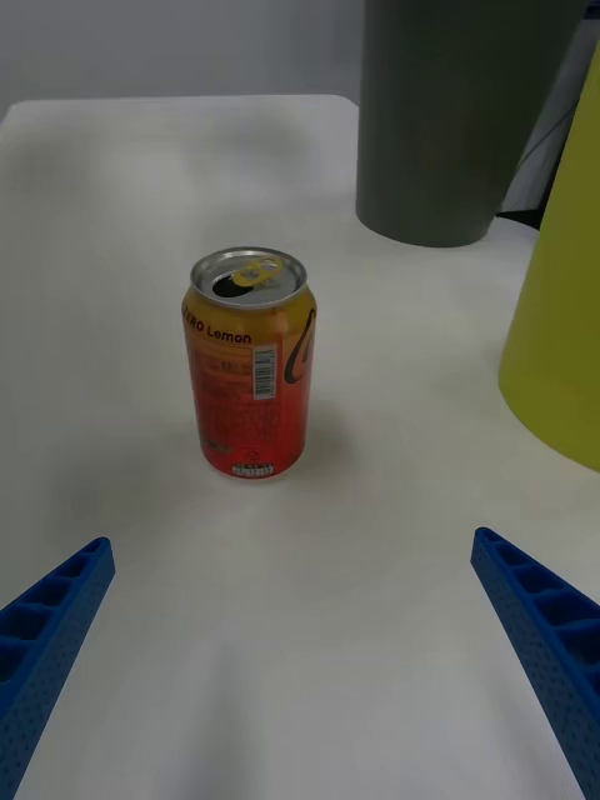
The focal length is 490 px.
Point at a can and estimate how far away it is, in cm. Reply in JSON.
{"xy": [250, 364], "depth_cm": 22.7}
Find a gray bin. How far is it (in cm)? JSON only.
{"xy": [456, 119], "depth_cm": 43.4}
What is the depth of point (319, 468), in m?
0.305
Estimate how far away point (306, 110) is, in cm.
89.2
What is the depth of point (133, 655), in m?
0.218
